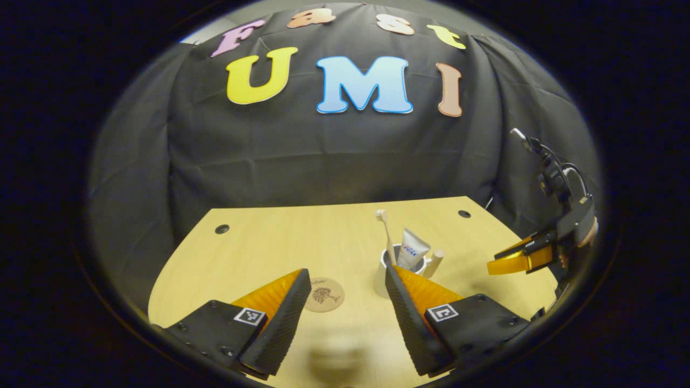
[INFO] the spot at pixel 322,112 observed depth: 25.3 inches
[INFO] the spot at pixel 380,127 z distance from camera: 27.4 inches
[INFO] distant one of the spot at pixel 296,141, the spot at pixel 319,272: The spot at pixel 296,141
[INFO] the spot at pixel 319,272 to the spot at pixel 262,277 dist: 6.0 inches
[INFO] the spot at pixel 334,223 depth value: 23.4 inches
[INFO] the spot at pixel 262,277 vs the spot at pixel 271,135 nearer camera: The spot at pixel 262,277
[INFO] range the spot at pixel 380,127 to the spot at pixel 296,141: 14.6 inches
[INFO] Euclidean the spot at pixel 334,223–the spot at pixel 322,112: 20.4 inches
